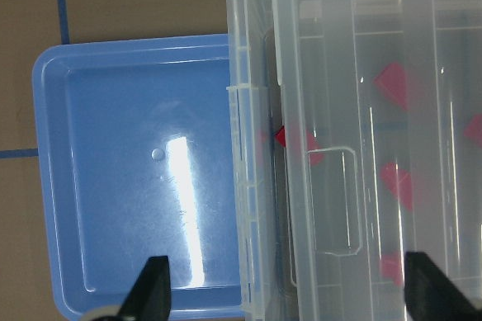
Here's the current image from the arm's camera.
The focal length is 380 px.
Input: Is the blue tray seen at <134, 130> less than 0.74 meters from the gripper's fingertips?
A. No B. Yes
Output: B. Yes
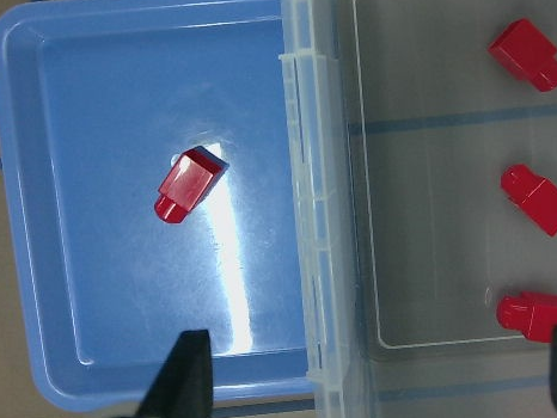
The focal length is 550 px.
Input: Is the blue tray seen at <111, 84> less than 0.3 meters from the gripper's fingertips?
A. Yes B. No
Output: B. No
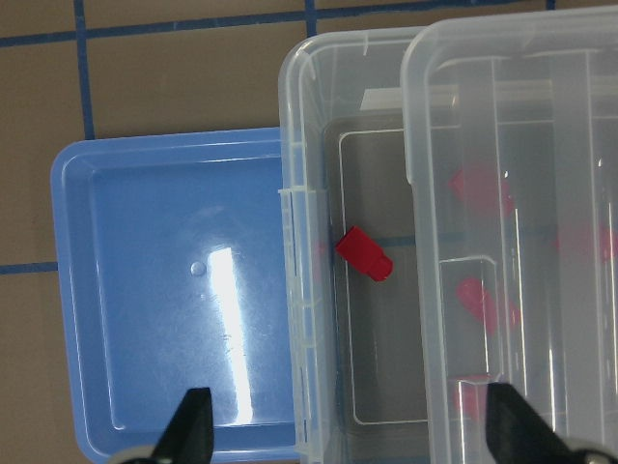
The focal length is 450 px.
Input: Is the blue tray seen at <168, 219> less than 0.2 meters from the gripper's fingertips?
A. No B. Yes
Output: A. No
